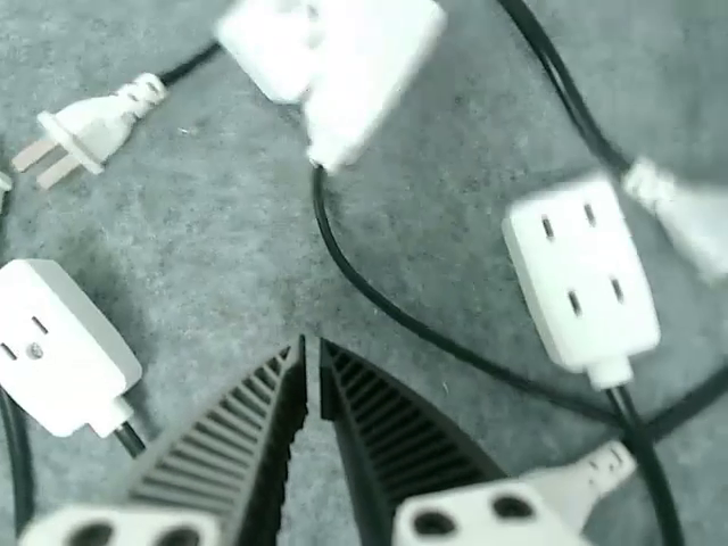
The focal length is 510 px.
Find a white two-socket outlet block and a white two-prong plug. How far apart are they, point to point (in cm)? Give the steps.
White two-socket outlet block: pixel (580, 279), depth ≈ 14.5 cm
White two-prong plug: pixel (83, 130), depth ≈ 16.5 cm
Offset in the image plane ≈ 15.8 cm
Depth offset = 16.5 − 14.5 = 2.0 cm
Distance = √(offset in the image plane² + depth offset²) = √(15.8² + 2.0²) = 15.9 cm
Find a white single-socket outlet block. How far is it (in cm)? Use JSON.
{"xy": [60, 342], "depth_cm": 15.0}
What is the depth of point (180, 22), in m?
0.19
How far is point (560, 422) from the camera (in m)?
0.16
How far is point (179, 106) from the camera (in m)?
0.18
